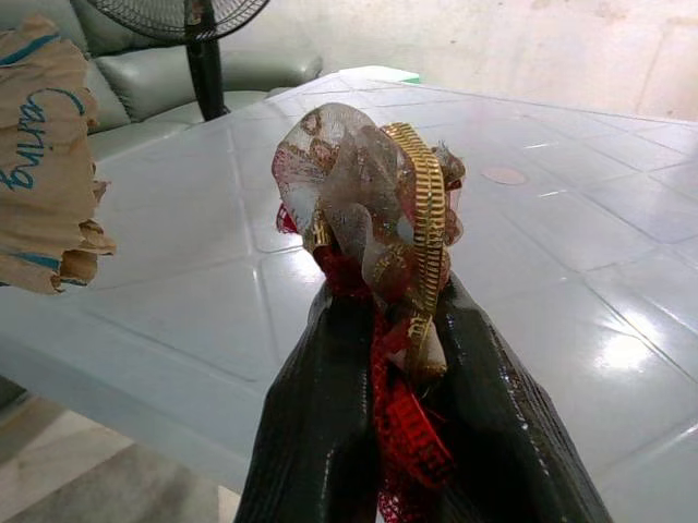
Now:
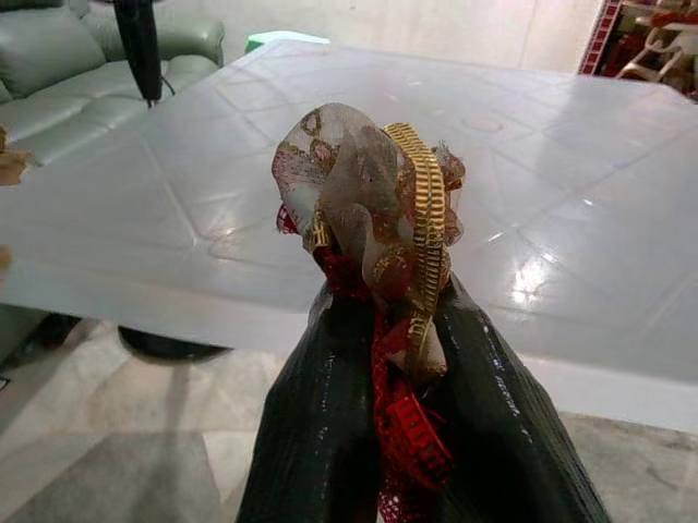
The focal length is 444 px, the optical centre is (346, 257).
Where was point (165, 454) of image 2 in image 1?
[180, 472]
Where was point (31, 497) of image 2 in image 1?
[59, 487]
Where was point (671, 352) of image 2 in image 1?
out of view
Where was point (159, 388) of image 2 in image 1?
hidden
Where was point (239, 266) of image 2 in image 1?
[90, 321]
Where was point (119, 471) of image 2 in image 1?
[136, 480]
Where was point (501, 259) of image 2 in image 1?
hidden
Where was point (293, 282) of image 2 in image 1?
[128, 349]
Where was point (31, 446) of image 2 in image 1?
[72, 437]
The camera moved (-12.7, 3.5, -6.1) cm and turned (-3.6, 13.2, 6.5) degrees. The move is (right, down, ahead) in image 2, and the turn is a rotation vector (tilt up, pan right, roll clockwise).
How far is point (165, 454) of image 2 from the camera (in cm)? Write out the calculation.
Match in image 1: (180, 472)
Lens distortion: small
Without the rotation = (180, 472) rotated by (3.6, -13.2, -6.5) degrees = (86, 486)
Shift in x = 86 - 165 = -79 px
Pixels from centre = 86 - 346 = -260 px
Depth = (focal length * move right - pixels from centre * move ahead) / shift = (444 * (-12.7) - (-260) * (-6.1)) / (-79) = (-5638.8 - 1586) / (-79) = -7224.8 / (-79) = 91.5 cm
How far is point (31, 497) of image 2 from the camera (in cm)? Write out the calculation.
Match in image 1: (59, 487)
Lens distortion: small
Without the rotation = (59, 487) rotated by (3.6, -13.2, -6.5) degrees = (-65, 535)
Shift in x = -65 - 31 = -96 px
Pixels from centre = -65 - 346 = -411 px
Depth = (focal length * move right - pixels from centre * move ahead) / shift = (444 * (-12.7) - (-411) * (-6.1)) / (-96) = (-5638.8 - 2507.1) / (-96) = -8145.9 / (-96) = 84.9 cm
